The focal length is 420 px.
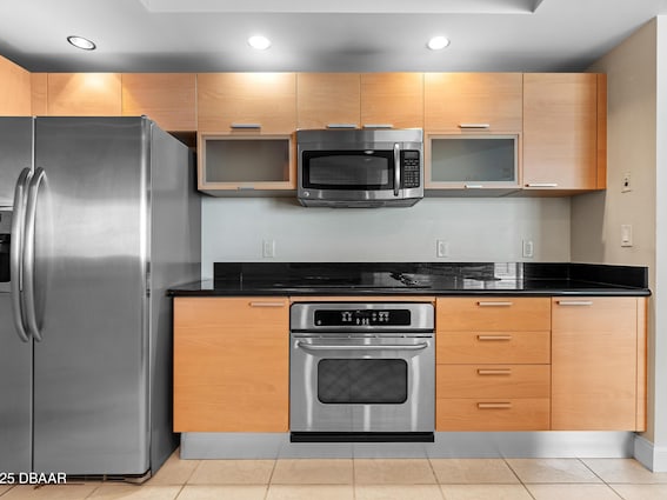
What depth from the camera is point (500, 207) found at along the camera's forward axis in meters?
2.86

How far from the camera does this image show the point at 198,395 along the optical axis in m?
2.20

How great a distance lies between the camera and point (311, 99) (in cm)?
253

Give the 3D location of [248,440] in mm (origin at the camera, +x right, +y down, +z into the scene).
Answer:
(-443, 1003, 2251)

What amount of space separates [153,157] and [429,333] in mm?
1611

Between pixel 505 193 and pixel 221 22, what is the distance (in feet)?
6.27

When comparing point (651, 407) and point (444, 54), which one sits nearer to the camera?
point (651, 407)

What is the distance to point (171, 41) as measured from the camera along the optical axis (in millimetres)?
2401

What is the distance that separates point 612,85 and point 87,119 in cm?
281

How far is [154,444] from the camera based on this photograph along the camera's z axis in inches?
82.1

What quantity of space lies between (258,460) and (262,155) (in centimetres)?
171

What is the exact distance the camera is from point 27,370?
199 centimetres

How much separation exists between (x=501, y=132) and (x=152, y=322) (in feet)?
7.17

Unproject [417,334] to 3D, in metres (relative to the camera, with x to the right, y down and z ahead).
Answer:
(0.43, 0.44, 2.17)

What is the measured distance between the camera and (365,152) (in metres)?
2.47

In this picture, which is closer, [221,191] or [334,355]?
[334,355]

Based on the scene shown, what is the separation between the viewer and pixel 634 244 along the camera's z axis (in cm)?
223

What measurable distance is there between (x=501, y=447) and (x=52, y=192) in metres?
2.54

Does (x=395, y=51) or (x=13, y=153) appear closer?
(x=13, y=153)

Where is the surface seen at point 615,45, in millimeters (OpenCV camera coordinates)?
(1620, -1174, 2380)

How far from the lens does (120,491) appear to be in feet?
6.49
